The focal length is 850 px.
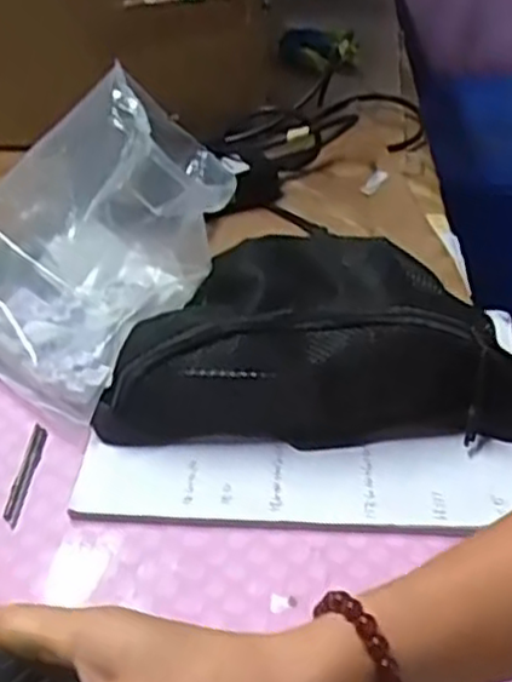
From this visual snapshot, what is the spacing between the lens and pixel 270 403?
549mm

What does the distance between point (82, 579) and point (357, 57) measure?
886 mm

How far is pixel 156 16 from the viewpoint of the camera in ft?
2.979

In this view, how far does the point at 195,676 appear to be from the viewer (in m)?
0.266

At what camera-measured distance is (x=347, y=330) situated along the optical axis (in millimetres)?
532

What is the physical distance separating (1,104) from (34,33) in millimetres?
91

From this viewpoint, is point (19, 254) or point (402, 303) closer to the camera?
point (402, 303)

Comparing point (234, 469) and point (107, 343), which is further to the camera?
point (107, 343)

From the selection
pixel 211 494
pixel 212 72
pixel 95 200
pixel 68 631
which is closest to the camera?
pixel 68 631

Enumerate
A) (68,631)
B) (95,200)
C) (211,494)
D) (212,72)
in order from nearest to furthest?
(68,631) < (211,494) < (95,200) < (212,72)

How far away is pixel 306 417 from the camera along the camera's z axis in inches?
21.77

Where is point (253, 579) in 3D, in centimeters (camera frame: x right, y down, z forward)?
(-0.2, 13.9, 48.5)

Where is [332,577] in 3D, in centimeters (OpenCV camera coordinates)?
(4.4, 13.6, 47.7)

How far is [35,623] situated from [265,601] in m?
0.195

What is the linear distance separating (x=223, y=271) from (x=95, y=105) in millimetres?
163

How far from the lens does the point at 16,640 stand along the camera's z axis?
0.983 ft

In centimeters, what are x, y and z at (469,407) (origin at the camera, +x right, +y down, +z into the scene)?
(13.8, 4.3, 54.1)

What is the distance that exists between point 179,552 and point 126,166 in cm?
26.7

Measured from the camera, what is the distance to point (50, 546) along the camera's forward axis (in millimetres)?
507

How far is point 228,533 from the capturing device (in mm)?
513

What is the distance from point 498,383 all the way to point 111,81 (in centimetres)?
36.8

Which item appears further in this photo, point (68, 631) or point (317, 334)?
point (317, 334)

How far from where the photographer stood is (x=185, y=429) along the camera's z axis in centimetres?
56.2
